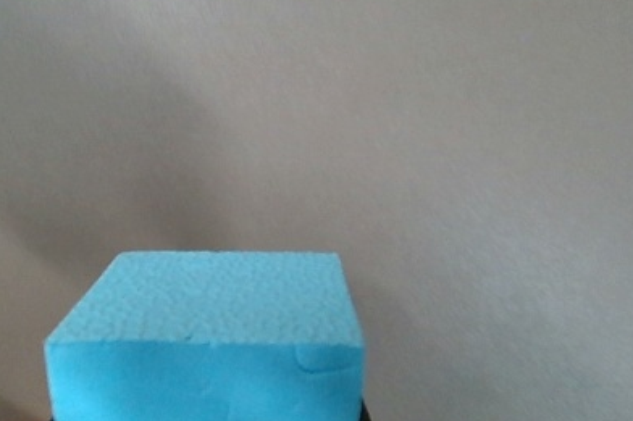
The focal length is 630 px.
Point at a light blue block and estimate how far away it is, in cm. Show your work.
Position in the image: (205, 368)
Endpoints: (54, 410), (359, 410)
Apparent span = 359 - 54 = 305 px
Physical span ≈ 5.7 cm
Depth = focal length · physical span / apparent span = 630 · 5.7 / 305 = 11.8 cm
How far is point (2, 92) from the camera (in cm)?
23.7
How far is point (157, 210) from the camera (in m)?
0.245
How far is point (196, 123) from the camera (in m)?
0.239
